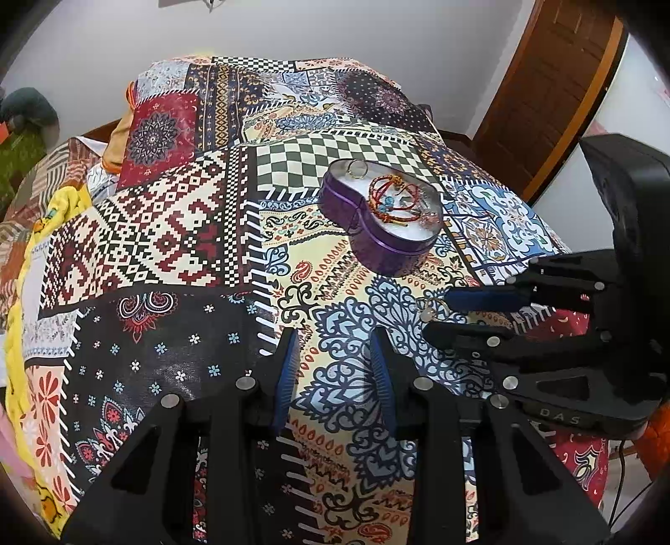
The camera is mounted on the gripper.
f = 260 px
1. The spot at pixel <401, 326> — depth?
0.149 m
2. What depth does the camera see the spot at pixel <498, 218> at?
0.266 m
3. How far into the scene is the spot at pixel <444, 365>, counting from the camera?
0.136 m
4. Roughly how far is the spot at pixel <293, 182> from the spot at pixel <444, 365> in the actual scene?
0.188 m
